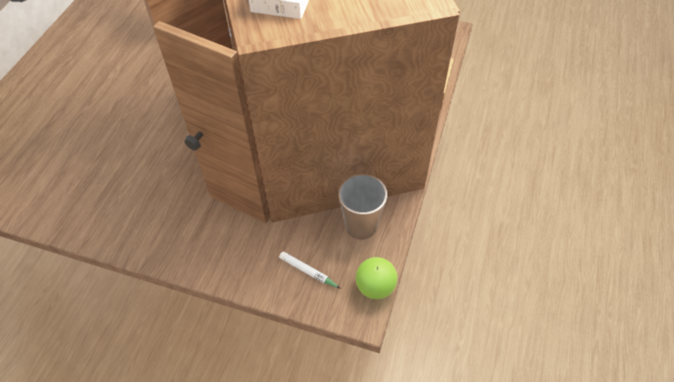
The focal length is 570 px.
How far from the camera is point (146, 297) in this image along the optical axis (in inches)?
65.79

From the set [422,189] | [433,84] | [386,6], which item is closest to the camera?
[386,6]

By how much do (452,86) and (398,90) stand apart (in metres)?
0.446

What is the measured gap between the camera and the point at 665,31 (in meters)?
2.311

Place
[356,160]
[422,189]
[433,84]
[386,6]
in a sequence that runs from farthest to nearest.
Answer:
1. [422,189]
2. [356,160]
3. [433,84]
4. [386,6]

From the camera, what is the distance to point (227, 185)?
40.80 inches

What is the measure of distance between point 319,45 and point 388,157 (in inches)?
11.85

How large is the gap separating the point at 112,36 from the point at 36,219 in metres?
0.523

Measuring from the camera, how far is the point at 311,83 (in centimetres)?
82.0

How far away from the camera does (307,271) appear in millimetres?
1012

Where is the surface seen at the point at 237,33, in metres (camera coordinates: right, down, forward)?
(-0.134, -0.212, 0.769)

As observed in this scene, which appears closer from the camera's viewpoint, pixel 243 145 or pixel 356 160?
pixel 243 145

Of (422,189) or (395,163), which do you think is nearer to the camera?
(395,163)

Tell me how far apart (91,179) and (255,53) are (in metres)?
0.575

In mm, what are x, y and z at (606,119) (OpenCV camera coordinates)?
(962, -254, 2045)

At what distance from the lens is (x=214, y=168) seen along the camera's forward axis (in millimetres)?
1013

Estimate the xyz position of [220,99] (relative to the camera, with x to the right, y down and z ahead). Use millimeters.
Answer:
(-169, -133, 830)

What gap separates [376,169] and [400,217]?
4.54 inches

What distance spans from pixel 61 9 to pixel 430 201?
5.077 ft

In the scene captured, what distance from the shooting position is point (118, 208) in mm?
1105

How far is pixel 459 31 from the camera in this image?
1390mm

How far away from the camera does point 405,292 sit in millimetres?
1672
